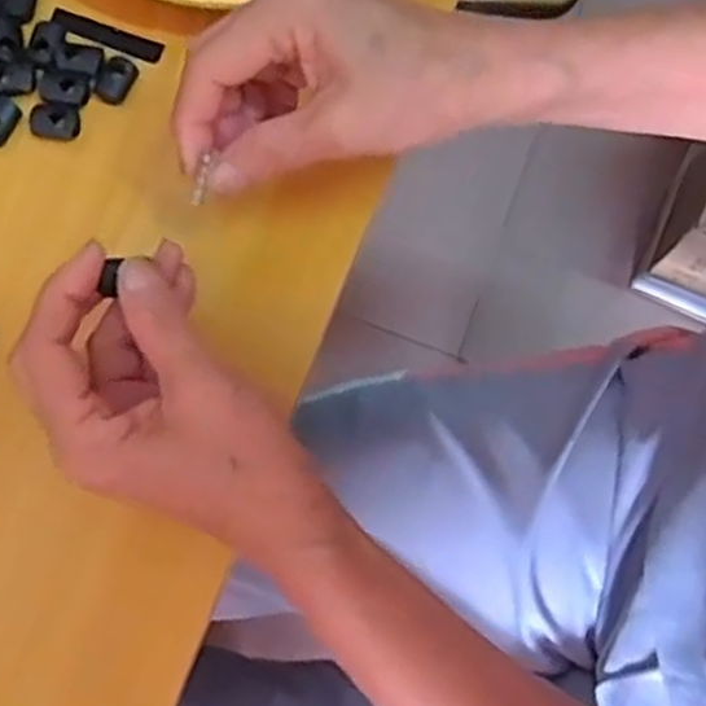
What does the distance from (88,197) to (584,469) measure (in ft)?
0.879

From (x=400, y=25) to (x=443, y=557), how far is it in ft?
0.933

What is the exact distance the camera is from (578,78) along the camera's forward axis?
31.9 cm

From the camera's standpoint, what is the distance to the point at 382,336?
2.932 feet

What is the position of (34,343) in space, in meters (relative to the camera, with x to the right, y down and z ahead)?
(-0.106, -0.003, 0.305)

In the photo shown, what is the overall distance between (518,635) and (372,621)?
0.690 feet

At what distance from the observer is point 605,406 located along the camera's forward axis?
474 millimetres

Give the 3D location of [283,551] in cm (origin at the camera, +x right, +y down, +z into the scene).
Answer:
(-2.3, 6.4, 30.8)

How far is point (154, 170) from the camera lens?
0.392 metres

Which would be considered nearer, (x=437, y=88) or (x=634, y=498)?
(x=437, y=88)

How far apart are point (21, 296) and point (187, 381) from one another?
0.114 metres

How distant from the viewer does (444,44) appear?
308 millimetres

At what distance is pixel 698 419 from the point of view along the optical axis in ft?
1.469

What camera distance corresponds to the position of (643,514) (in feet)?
1.471

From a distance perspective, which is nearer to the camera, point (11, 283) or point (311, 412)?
point (11, 283)

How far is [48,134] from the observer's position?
389 millimetres

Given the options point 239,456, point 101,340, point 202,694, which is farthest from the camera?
point 202,694

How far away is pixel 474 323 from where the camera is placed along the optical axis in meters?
0.926

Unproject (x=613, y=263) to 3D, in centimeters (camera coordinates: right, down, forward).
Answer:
(25.6, -9.0, 92.0)

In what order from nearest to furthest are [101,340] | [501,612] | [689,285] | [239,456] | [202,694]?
[239,456]
[101,340]
[501,612]
[202,694]
[689,285]

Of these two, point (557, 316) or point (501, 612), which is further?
point (557, 316)

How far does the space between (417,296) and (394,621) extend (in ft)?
2.025

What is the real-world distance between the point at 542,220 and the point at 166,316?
2.142 ft
